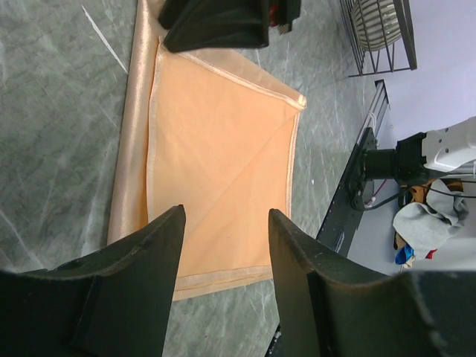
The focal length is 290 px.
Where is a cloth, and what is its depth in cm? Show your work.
Location: (425, 226)
Endpoints: (421, 204), (447, 238)
Apparent size = sqrt((447 - 421)^2 + (238 - 204)^2) = 43 px
Physical size: about 12.4 cm
Distance from the camera = focal length * physical size / apparent size = 290 * 12.4 / 43 = 83.6 cm
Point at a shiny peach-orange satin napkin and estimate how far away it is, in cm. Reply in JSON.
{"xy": [210, 120], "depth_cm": 28.8}
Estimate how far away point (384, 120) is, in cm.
76.3
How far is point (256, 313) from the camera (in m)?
0.35
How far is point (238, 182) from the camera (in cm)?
31.8
